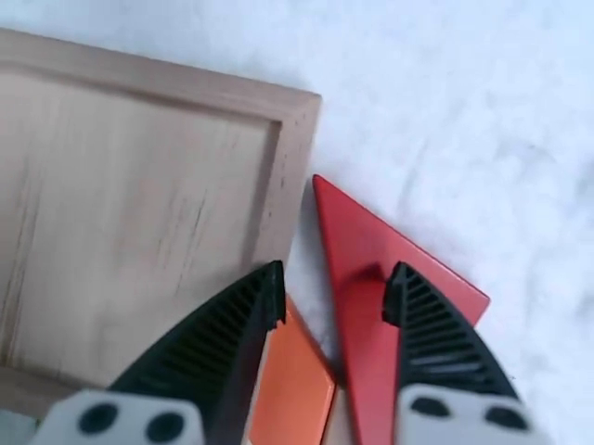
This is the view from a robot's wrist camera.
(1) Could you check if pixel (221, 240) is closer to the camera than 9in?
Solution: Yes
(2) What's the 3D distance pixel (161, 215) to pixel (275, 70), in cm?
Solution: It comes to 6.1cm.
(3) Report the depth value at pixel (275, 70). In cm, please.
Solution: Approximately 13.7cm.
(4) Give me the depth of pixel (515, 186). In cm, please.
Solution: It's 14.1cm away.
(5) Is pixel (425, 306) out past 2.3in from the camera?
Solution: Yes
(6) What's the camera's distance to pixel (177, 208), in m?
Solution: Around 0.139m.
